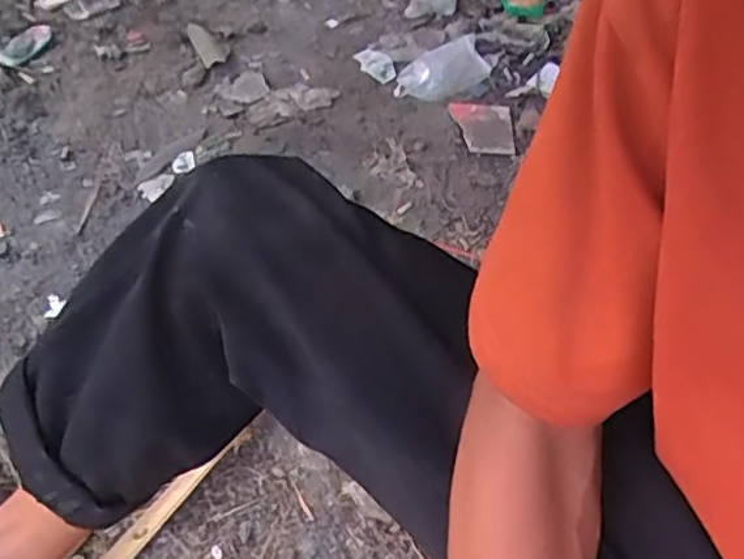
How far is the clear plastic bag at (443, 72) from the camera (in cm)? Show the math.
Edges: (394, 94), (482, 56)
Actual span ≈ 16.9 cm
Span in the image = √((482 − 394)² + (94 − 56)²) = 96 px
Focal length ≈ 740 px
Distance = focal length × actual span / span in the image = 740 × 16.9 / 96 = 130.3 cm
